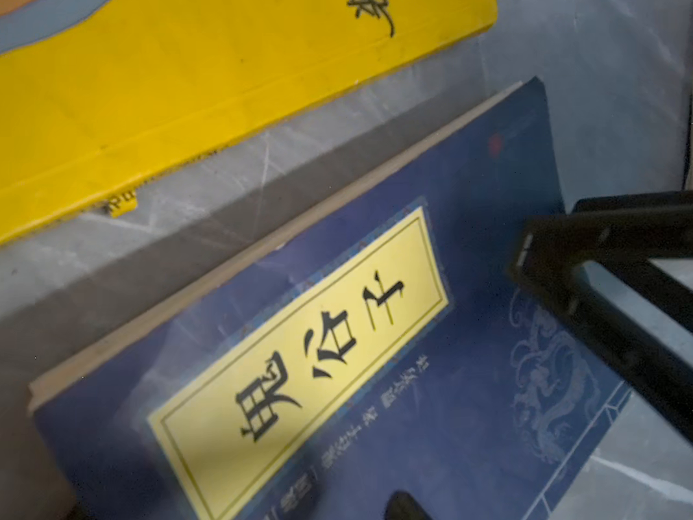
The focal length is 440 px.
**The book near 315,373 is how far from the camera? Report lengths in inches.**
Its depth is about 4.2 in.

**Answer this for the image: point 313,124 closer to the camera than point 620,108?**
yes

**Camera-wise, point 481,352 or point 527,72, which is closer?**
Point 481,352 is nearer.

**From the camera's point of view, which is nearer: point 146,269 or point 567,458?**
Pretty sure it's point 146,269.

